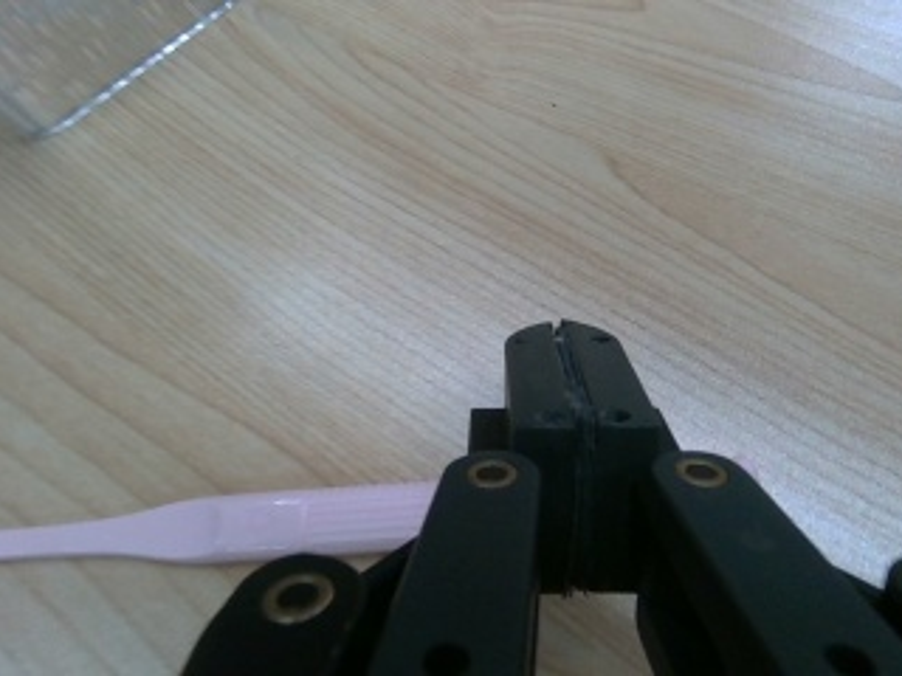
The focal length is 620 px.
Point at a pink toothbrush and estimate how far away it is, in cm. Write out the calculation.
Location: (187, 530)
Endpoints: (167, 504), (170, 561)
Span in the image = √((170 − 167)² + (561 − 504)²) = 57 px
Real span ≈ 1.1 cm
Distance from the camera = focal length × real span ÷ span in the image = 620 × 1.1 ÷ 57 = 12.0 cm
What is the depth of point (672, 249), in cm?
13.9
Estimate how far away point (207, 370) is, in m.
0.14
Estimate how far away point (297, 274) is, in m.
0.15
